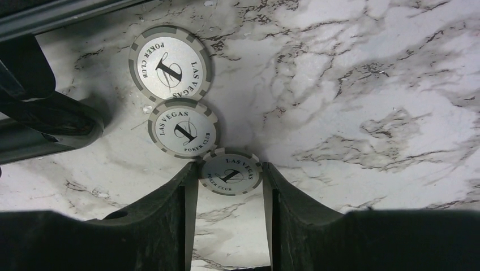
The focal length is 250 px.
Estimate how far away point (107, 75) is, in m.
0.12
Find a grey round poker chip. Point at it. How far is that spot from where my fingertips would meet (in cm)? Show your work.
Where the fingertips would meet: pixel (232, 168), depth ≈ 14.9 cm
Grey round poker chip: pixel (168, 58), depth ≈ 11.7 cm
Ahead = object depth − fingertip depth = 11.7 − 14.9 = -3.2 cm
Right of the fingertips ≈ -2.9 cm
Down from the fingertips ≈ -5.6 cm
Straight-line distance = √(ahead² + right² + down²) = √((-3.2)² + (-2.9)² + (-5.6)²) = 7.1 cm
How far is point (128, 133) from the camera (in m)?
0.14
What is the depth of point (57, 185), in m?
0.17
